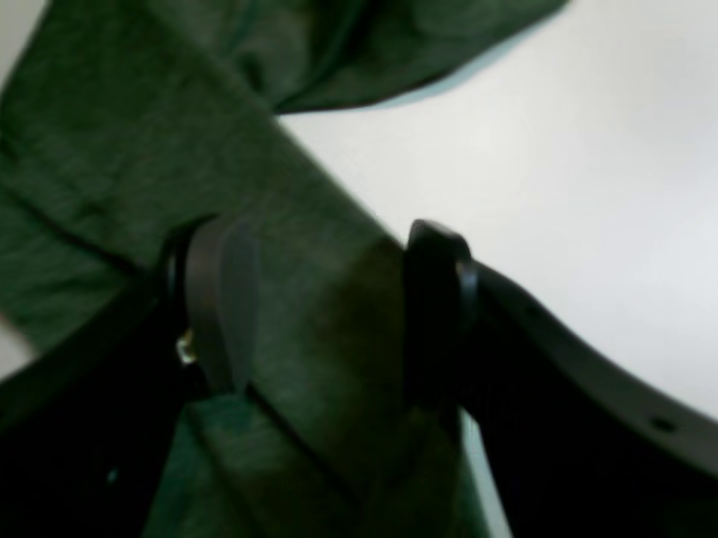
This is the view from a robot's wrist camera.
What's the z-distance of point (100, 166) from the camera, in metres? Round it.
0.14 m.
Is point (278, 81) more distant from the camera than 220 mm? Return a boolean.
False
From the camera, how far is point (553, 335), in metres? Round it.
0.07 m.
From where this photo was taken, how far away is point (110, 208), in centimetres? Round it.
13 cm.
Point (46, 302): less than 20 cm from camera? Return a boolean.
True
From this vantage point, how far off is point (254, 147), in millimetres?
132 mm.
